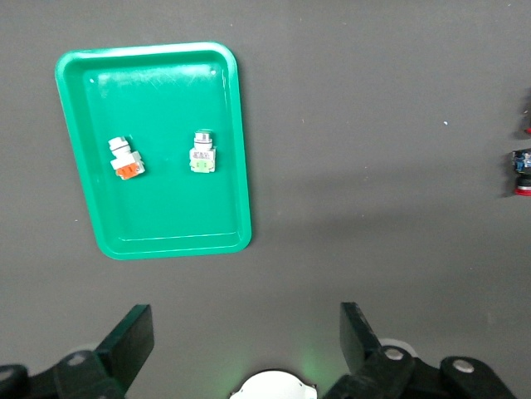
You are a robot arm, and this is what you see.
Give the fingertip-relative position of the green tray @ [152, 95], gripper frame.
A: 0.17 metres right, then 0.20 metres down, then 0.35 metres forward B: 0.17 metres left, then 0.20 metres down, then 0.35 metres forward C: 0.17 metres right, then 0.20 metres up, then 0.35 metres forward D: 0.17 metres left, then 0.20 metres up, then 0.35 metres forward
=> D
